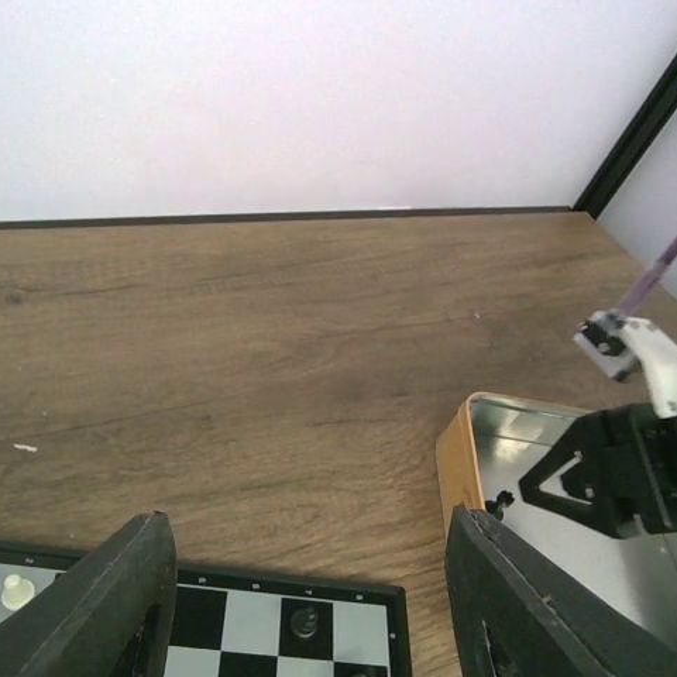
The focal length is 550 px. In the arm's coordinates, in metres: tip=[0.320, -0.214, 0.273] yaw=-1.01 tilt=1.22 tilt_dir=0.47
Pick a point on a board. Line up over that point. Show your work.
Board: at (233, 612)
Where the gripper would land: below the image
Gap right in the image ≈ 0.010 m
Gap up in the image ≈ 0.068 m
Image right, in the arm's axes = (cos(yaw), sin(yaw)) = (cos(-1.01), sin(-1.01)) = (0.532, -0.847)
Image up, in the arm's axes = (-sin(yaw), cos(yaw)) = (0.847, 0.532)
Move = gap right * image right + gap up * image up = 0.010 * (0.532, -0.847) + 0.068 * (0.847, 0.532) = (0.063, 0.028) m
Target = tip + move = (0.320, -0.214) + (0.063, 0.028) = (0.383, -0.186) m
Length of the move = sqrt(0.063^2 + 0.028^2) = 0.069 m
Lined up before the move (within 0.02 m)? 0.069 >= 0.02, so no
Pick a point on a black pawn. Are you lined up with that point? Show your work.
Black pawn: at (305, 621)
Where the gripper would land: below the image
Gap right in the image ≈ 0.050 m
Gap up in the image ≈ 0.065 m
Image right, in the arm's axes = (cos(yaw), sin(yaw)) = (cos(-1.01), sin(-1.01)) = (0.532, -0.847)
Image up, in the arm's axes = (-sin(yaw), cos(yaw)) = (0.847, 0.532)
Move = gap right * image right + gap up * image up = 0.050 * (0.532, -0.847) + 0.065 * (0.847, 0.532) = (0.082, -0.008) m
Target = tip + move = (0.320, -0.214) + (0.082, -0.008) = (0.402, -0.222) m
Length of the move = sqrt(0.082^2 + (-0.008)^2) = 0.082 m
Lined up (within 0.02 m)? 0.082 >= 0.02, so no
